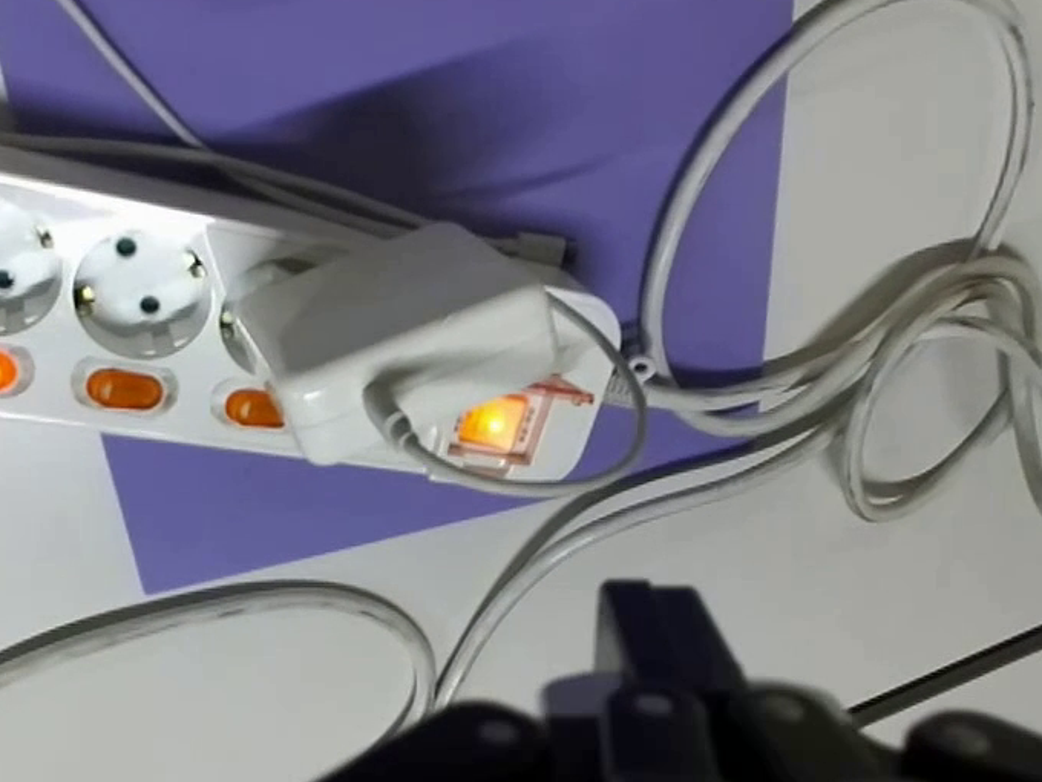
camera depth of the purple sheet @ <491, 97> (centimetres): 37
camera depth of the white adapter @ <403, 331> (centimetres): 28
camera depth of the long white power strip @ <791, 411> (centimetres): 46
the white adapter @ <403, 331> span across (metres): 0.07
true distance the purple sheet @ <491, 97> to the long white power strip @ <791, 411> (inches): 7
